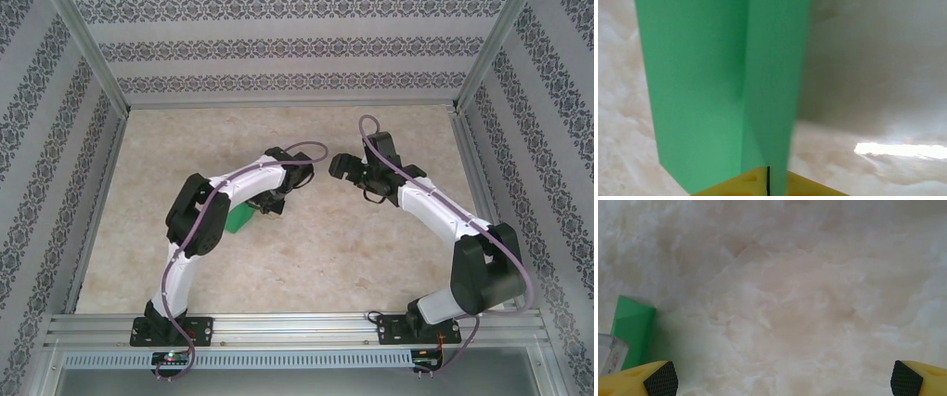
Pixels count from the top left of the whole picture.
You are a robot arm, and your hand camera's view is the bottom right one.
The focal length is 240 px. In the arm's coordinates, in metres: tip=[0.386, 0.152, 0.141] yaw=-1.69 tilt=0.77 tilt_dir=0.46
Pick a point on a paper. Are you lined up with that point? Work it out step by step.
Paper: pixel (634, 328)
Going straight down, the gripper lands at: (853, 345)
Offset right in the image ≈ -0.279 m
Offset up in the image ≈ 0.012 m
Image right, in the arm's axes = (cos(yaw), sin(yaw)) = (cos(-1.69), sin(-1.69)) = (-0.119, -0.993)
Image up, in the arm's axes = (-sin(yaw), cos(yaw)) = (0.993, -0.119)
Move = offset right × image right + offset up × image up = -0.279 × (-0.119, -0.993) + 0.012 × (0.993, -0.119) = (0.045, 0.276) m
Goal = tip + move = (0.386, 0.152) + (0.045, 0.276) = (0.431, 0.428) m
Distance to move = √(0.045² + 0.276²) = 0.280 m
Lined up (within 0.02 m)? 0.280 ≥ 0.02, so no
